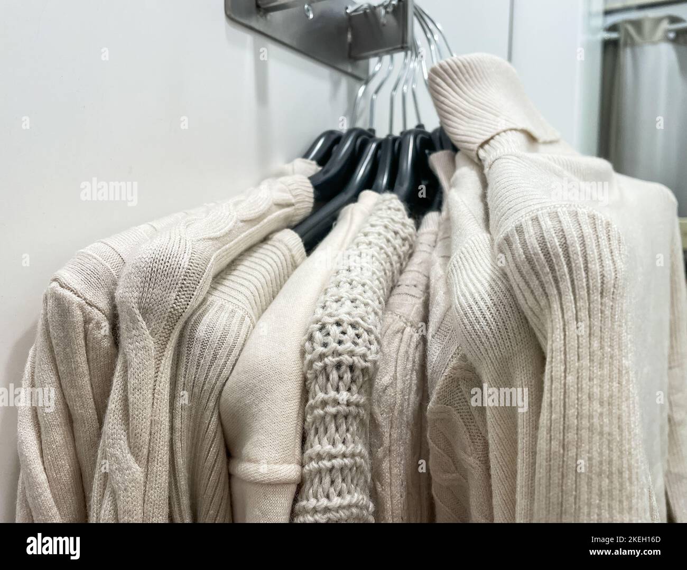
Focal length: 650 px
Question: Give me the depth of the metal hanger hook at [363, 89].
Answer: 90.4 cm

